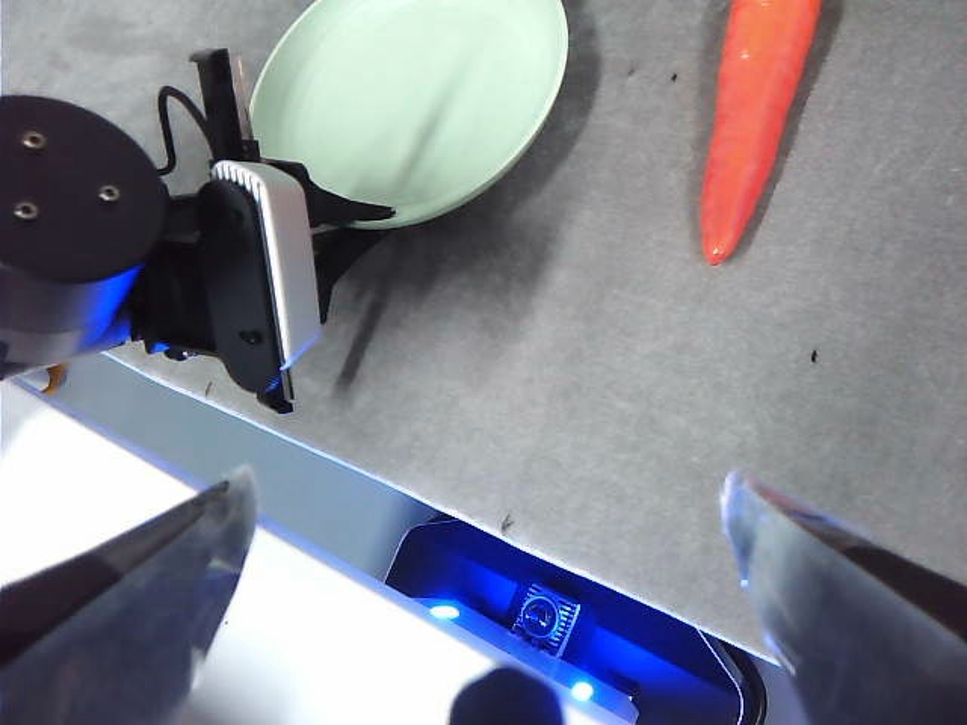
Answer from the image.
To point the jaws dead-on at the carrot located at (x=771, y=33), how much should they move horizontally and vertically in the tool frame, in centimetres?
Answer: It's 12.5 centimetres right and 9.8 centimetres up in the gripper's frame.
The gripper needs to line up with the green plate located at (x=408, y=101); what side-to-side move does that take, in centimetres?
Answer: Probably 5.2 centimetres left.
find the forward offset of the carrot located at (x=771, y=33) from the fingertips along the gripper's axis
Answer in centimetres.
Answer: The carrot located at (x=771, y=33) is 22.6 centimetres ahead.
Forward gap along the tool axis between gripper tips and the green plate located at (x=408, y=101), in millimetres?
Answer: 332 millimetres more.
